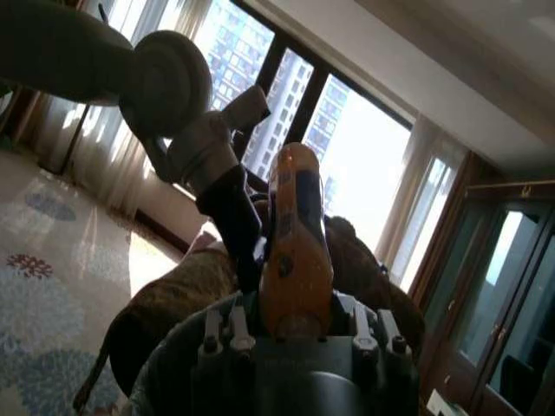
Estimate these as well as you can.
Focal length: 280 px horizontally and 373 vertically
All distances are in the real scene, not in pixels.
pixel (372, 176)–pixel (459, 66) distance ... 1.4 m
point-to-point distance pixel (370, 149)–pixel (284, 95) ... 1.2 m
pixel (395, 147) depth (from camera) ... 3.4 m
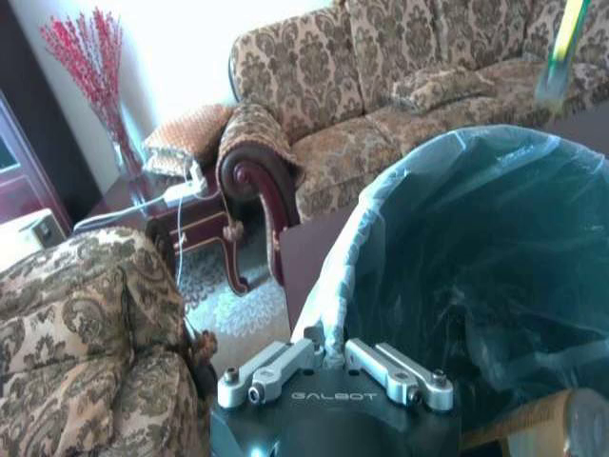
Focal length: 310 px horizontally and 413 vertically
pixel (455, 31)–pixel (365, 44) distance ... 0.6 m
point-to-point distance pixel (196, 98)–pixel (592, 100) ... 2.3 m
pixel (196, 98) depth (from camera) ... 2.1 m
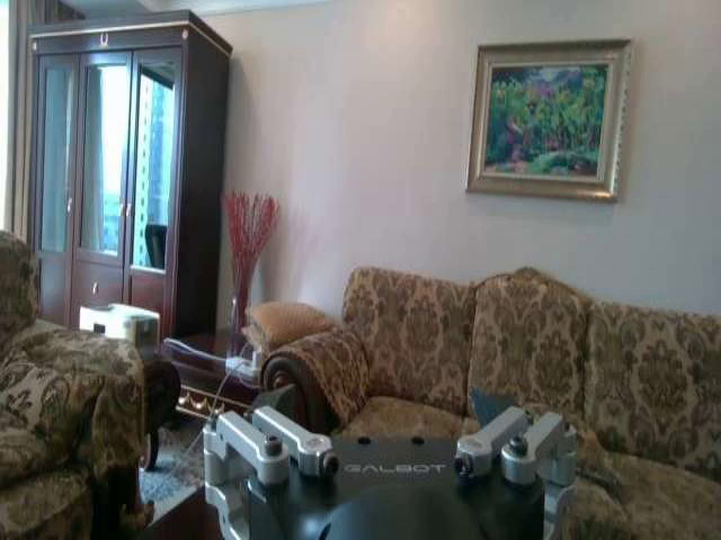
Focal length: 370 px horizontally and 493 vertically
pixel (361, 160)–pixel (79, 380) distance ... 1.8 m
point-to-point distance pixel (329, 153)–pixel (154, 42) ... 1.3 m
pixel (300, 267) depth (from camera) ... 2.6 m
